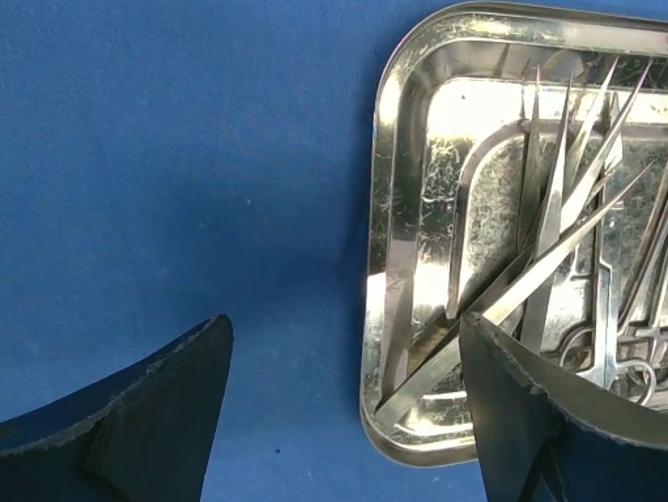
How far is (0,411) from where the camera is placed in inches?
6.48

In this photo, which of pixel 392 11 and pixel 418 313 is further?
pixel 418 313

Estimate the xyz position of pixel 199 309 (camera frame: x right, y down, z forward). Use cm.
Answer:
(-4.3, 1.8, 16.7)

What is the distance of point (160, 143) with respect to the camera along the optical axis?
5.91 inches

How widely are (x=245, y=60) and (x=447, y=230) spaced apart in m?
0.085

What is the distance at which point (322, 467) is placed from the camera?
19.4 cm

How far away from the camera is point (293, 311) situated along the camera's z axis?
174mm

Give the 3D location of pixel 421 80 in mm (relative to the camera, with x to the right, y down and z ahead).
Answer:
(27, -53, 156)

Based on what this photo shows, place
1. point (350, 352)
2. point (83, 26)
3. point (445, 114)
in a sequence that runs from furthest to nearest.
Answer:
1. point (350, 352)
2. point (445, 114)
3. point (83, 26)

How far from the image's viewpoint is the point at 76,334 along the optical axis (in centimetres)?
16.2

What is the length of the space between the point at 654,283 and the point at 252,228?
0.166 meters

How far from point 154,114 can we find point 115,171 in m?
0.020

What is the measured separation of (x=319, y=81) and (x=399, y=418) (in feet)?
0.411

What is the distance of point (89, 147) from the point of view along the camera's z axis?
14.7cm

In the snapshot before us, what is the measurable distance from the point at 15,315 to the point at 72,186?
4.3cm

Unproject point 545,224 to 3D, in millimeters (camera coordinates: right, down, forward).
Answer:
(75, -10, 175)

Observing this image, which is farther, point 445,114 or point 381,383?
point 381,383

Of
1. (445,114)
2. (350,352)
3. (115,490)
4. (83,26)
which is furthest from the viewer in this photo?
(350,352)

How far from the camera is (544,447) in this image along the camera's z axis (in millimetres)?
79

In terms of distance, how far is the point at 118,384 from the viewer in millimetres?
97

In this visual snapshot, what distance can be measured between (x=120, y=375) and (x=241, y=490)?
0.354ft

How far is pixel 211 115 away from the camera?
0.493 ft

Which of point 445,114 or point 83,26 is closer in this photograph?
point 83,26
